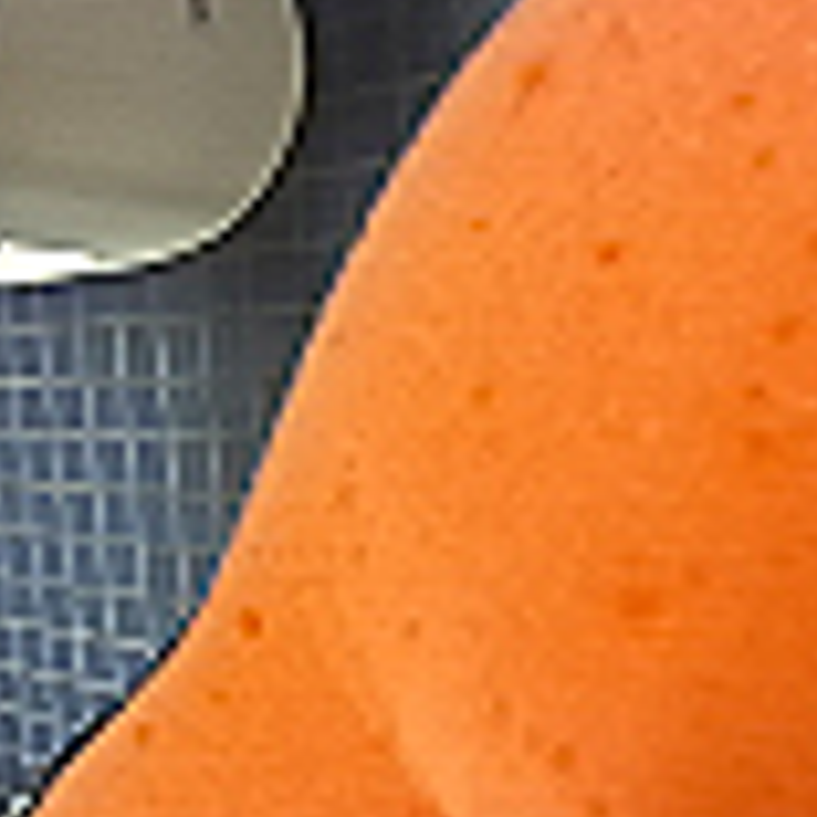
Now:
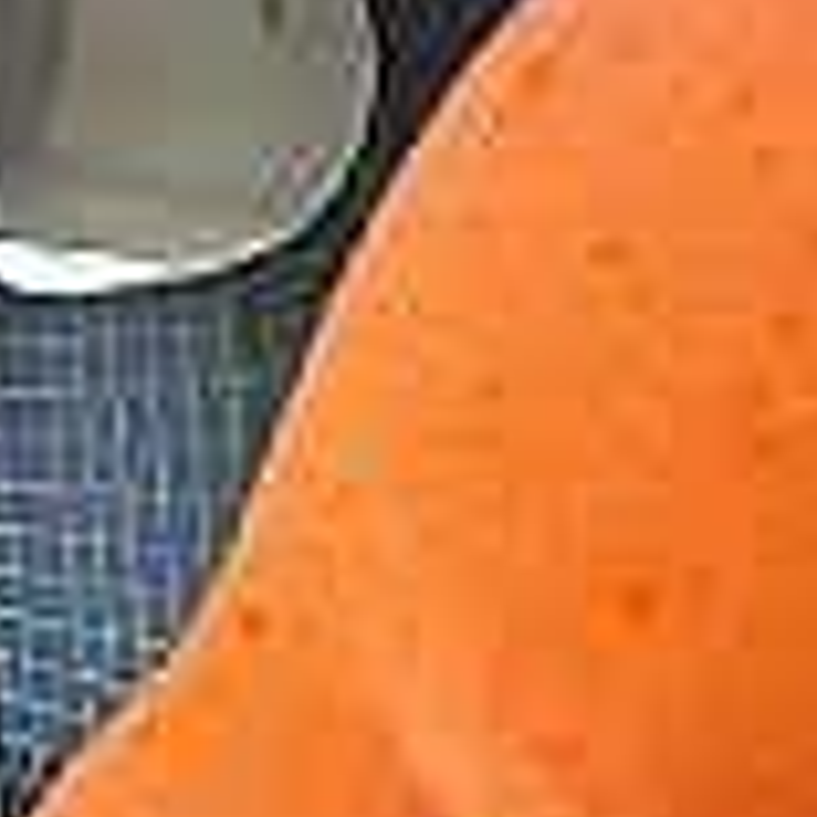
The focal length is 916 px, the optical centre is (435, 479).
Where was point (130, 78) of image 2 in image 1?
[56, 70]
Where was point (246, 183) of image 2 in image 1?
[176, 175]
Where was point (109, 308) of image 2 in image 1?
[42, 299]
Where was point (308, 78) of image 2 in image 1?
[238, 72]
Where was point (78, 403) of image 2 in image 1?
[10, 393]
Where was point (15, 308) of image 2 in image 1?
out of view
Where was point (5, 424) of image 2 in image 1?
out of view
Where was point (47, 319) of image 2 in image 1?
out of view
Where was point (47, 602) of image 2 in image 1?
out of view
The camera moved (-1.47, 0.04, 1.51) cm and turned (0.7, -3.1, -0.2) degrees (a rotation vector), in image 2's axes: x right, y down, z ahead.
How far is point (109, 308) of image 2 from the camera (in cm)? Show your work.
In image 1: (42, 299)
Lens distortion: small
Without the rotation = (42, 299) rotated by (-0.7, 3.1, 0.2) degrees = (101, 313)
Parallax in x = 101 − 109 = -8 px, too small to triangulate
Depth ≈ 90.9 cm
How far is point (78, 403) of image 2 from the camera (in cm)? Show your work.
In image 1: (10, 393)
Lens distortion: small
Without the rotation = (10, 393) rotated by (-0.7, 3.1, 0.2) degrees = (69, 405)
Parallax in x = 69 − 78 = -9 px, too small to triangulate
Depth ≈ 96.2 cm
